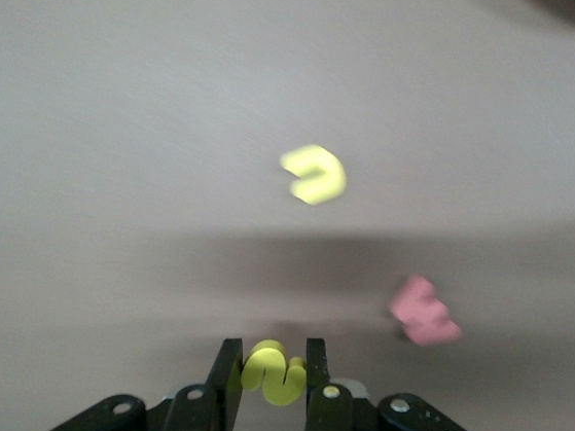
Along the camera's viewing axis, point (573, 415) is 22 cm out.
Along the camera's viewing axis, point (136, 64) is 20 cm out.
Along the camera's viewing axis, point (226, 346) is 15 cm out.
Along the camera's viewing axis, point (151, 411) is 12 cm out.
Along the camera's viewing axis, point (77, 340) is 22 cm out.
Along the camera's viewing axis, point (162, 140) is 21 cm out.
